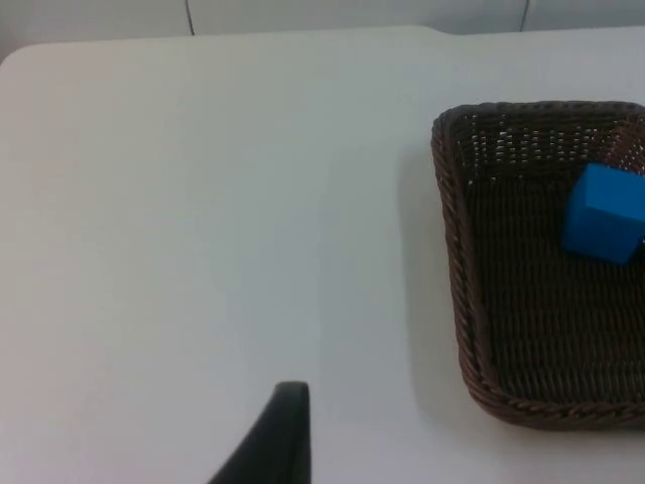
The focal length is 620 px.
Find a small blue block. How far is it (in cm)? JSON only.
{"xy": [606, 212], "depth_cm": 45.4}
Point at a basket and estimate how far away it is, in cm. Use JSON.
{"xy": [549, 320], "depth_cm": 46.1}
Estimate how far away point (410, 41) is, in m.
0.73
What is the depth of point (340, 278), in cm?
50.2
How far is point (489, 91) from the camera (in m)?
0.67
